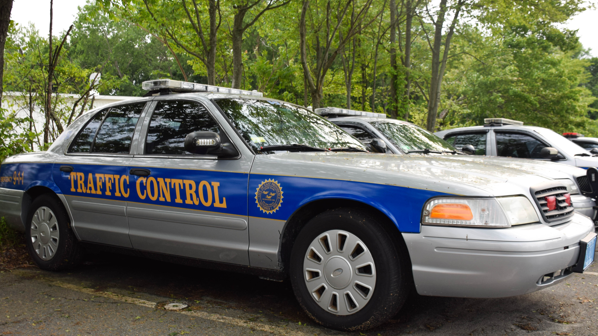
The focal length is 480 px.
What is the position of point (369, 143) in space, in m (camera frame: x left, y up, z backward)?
(-0.96, 0.34, -6.68)

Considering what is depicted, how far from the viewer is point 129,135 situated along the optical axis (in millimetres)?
4311

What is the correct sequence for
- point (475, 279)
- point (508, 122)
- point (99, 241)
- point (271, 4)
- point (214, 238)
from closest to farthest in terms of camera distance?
point (475, 279) < point (214, 238) < point (99, 241) < point (508, 122) < point (271, 4)

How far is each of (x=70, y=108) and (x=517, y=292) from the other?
11114mm

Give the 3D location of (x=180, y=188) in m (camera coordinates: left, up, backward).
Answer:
(0.93, -0.16, -3.79)

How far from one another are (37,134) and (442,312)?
232 inches

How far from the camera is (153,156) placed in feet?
13.3

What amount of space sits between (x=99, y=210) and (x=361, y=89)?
18.8 meters

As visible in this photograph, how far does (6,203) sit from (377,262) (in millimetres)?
4240

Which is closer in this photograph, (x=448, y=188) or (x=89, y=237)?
(x=448, y=188)

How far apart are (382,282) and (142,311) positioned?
71.6 inches

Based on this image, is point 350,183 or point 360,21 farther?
point 360,21

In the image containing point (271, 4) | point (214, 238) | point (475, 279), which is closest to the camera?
point (475, 279)

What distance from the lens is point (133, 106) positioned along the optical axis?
450 cm

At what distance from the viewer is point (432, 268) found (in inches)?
111

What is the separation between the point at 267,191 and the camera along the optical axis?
3380 mm

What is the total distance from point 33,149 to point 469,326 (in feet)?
21.3

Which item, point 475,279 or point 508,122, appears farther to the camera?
point 508,122

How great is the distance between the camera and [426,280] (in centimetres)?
285

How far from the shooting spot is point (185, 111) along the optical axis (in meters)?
4.10

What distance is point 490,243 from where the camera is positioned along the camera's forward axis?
8.84 feet

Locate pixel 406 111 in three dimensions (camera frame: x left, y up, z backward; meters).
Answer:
(-3.60, 1.89, -16.28)

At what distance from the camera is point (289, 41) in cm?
1639
